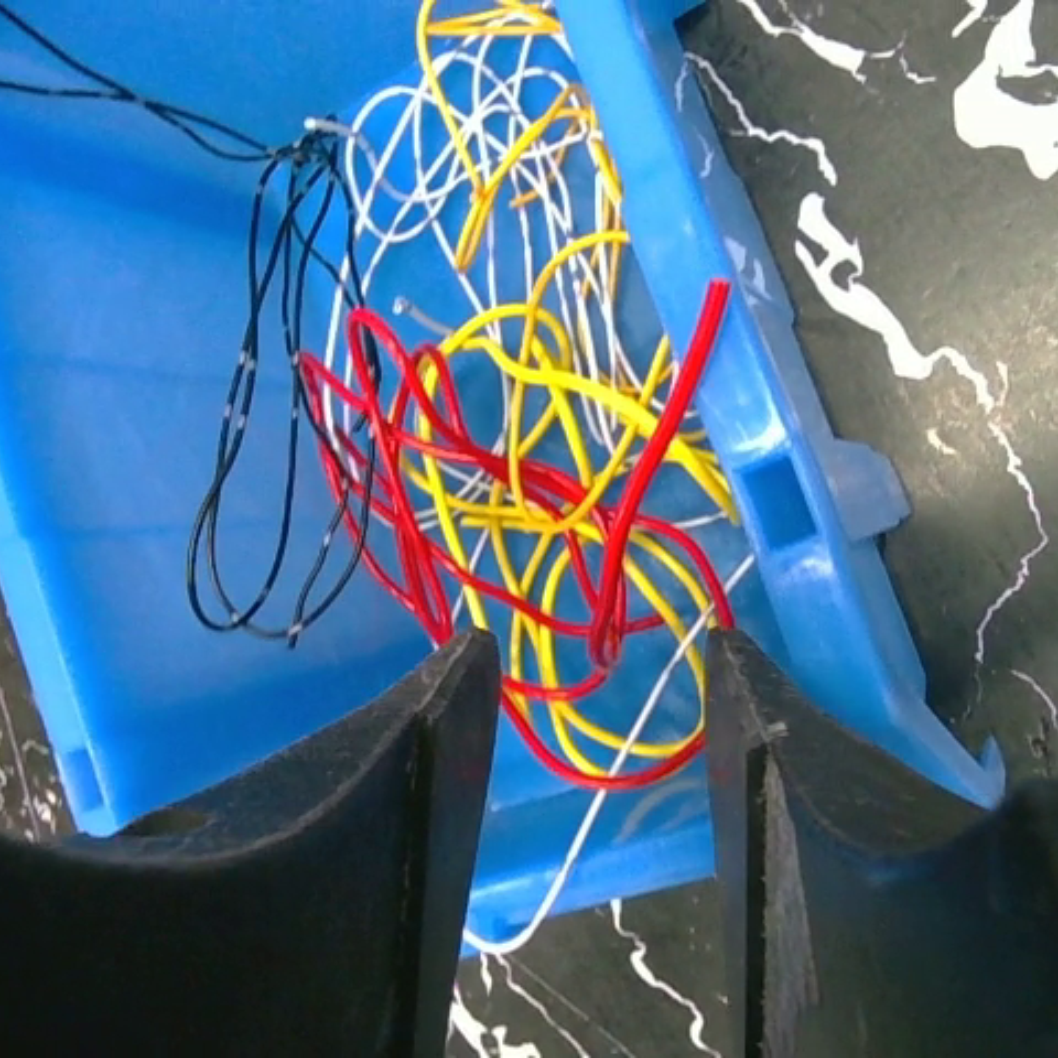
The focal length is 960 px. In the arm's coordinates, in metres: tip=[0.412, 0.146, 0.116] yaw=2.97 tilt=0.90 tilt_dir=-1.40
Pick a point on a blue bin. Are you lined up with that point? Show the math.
Blue bin: at (38, 397)
Where the gripper would land if lowered vertically: (759, 593)
Offset right in the picture ≈ -0.121 m
Offset up in the picture ≈ 0.045 m
Picture right, in the arm's axes = (cos(yaw), sin(yaw)) = (cos(2.97), sin(2.97)) = (-0.985, 0.171)
Picture up, in the arm's axes = (-sin(yaw), cos(yaw)) = (-0.171, -0.985)
Move = offset right * picture right + offset up * picture up = -0.121 * (-0.985, 0.171) + 0.045 * (-0.171, -0.985) = (0.111, -0.065) m
Target = tip + move = (0.412, 0.146) + (0.111, -0.065) = (0.523, 0.081) m
Distance to move = sqrt(0.111^2 + (-0.065)^2) = 0.129 m
Lined up (within 0.02 m)? 0.129 >= 0.02, so no
